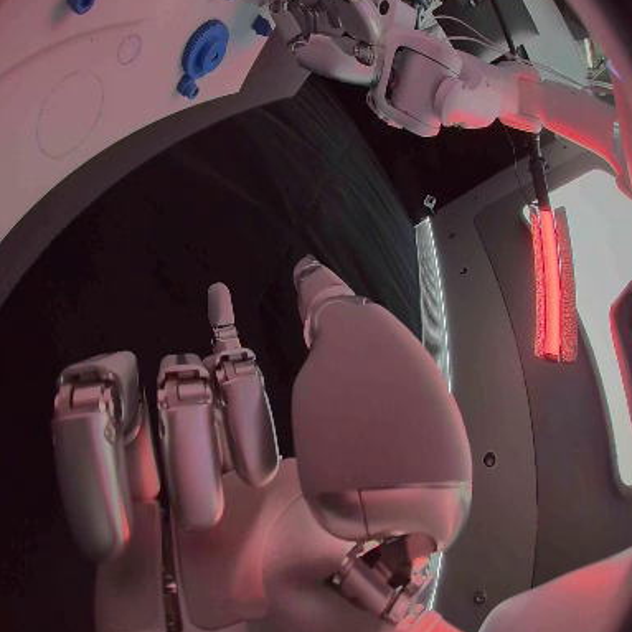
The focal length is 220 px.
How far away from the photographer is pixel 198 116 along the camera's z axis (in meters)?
0.286

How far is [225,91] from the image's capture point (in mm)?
281

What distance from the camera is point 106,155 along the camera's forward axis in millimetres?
153

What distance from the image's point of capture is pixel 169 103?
186mm

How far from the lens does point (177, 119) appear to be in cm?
24.2

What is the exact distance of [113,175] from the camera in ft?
0.597

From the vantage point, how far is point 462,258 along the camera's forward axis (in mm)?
2072

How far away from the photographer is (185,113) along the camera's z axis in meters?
0.250

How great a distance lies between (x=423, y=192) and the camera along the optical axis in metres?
2.760
